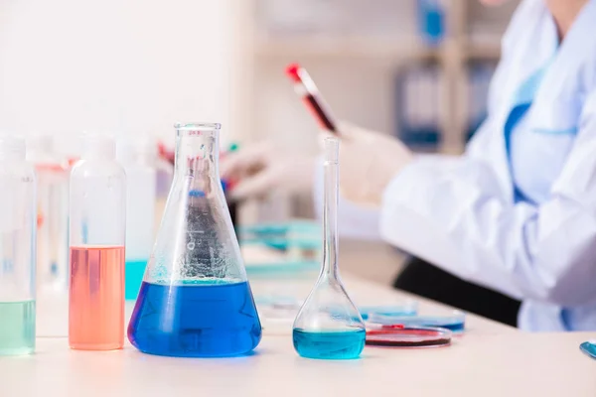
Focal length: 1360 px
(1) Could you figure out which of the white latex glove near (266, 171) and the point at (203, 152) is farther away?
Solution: the white latex glove near (266, 171)
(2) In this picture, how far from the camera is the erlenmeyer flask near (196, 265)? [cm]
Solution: 100.4 centimeters
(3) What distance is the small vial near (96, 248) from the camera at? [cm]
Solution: 101.7 centimeters
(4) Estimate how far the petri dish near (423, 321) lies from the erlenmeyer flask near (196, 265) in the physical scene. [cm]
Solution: 24.2 centimeters
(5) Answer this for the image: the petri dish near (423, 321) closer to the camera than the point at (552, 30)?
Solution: yes
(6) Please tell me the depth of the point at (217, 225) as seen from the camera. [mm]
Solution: 1020 millimeters
